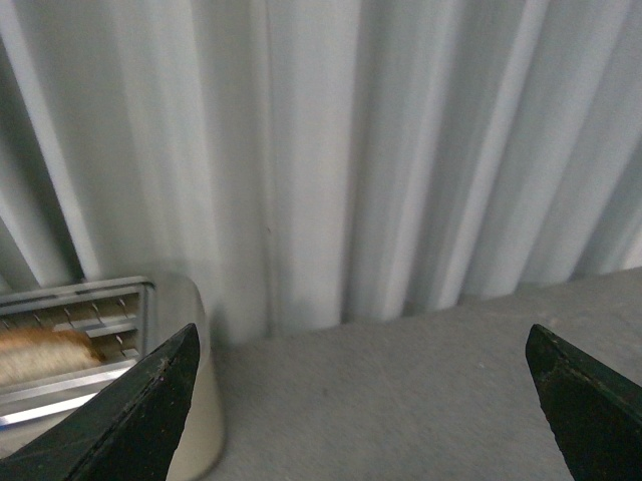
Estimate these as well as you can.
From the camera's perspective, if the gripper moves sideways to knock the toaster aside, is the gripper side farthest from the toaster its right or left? right
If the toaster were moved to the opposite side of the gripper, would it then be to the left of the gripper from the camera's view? no
